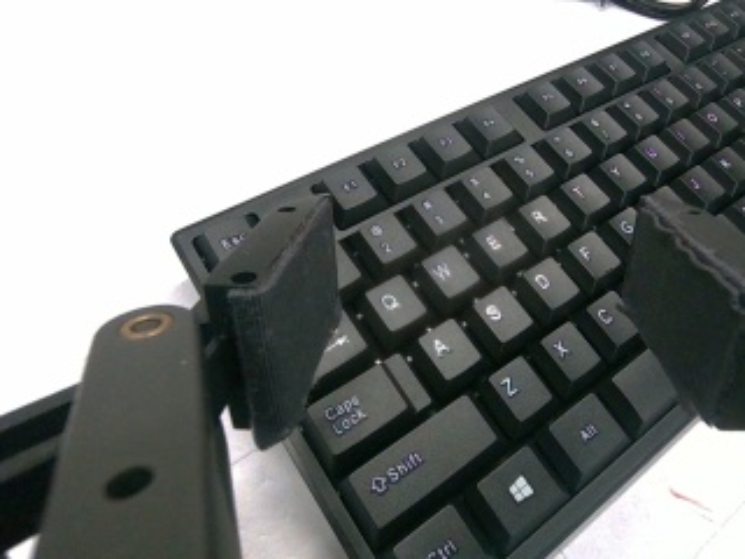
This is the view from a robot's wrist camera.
(1) depth from camera for the black keyboard
Solution: 13.3 cm.
(2) depth from camera for the key at (x=410, y=476)
Solution: 11.9 cm.
(3) Could you tell me the width of the key at (x=410, y=476)?
Solution: 1.8 cm.
(4) What's the length of the vector from the black keyboard at (x=494, y=413) to the key at (x=410, y=476)?
Solution: 2.8 cm.
(5) How long is the key at (x=410, y=476), as best you can tell?
Solution: 3.8 cm.
